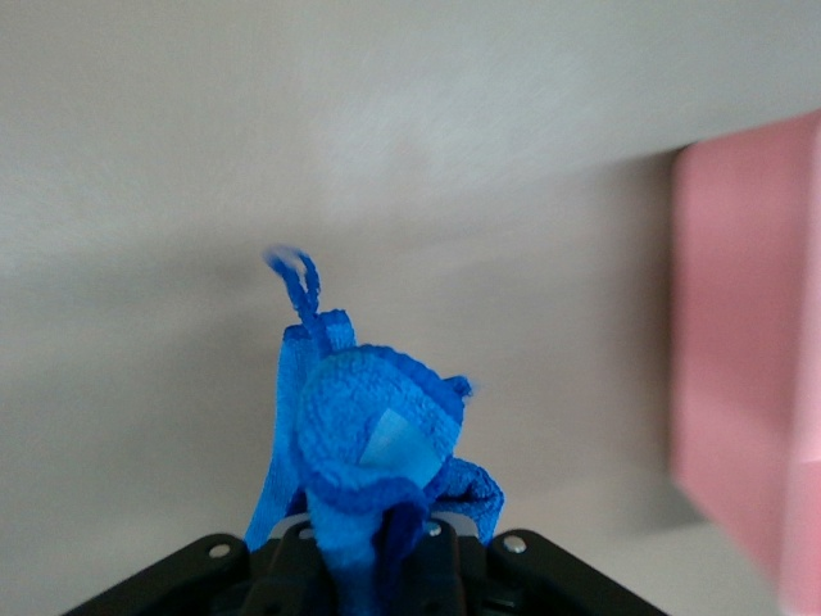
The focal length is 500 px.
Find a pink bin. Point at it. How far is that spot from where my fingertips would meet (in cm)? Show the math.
Where the fingertips would meet: pixel (380, 490), depth ≈ 16.4 cm
Pink bin: pixel (748, 186), depth ≈ 22.1 cm
Forward = object depth - fingertip depth = 22.1 - 16.4 = 5.7 cm
Right of the fingertips ≈ 16.1 cm
Down from the fingertips ≈ -11.5 cm
Distance = sqrt(forward^2 + right^2 + down^2) = sqrt(5.7^2 + 16.1^2 + (-11.5)^2) = 20.6 cm
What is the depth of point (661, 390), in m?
0.294
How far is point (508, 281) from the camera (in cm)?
26.5
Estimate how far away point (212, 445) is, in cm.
26.6
